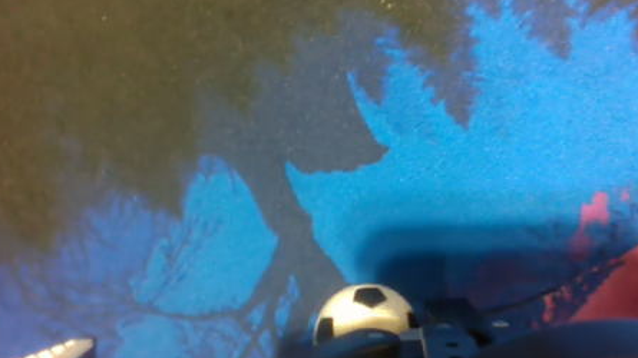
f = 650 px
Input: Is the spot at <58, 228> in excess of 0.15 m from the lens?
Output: Yes
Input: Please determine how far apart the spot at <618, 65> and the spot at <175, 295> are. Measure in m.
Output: approx 0.173 m
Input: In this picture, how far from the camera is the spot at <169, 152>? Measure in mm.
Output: I'd estimate 232 mm.
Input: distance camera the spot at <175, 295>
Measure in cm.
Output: Somewhere near 23.6 cm.
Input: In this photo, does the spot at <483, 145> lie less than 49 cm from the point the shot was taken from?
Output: Yes
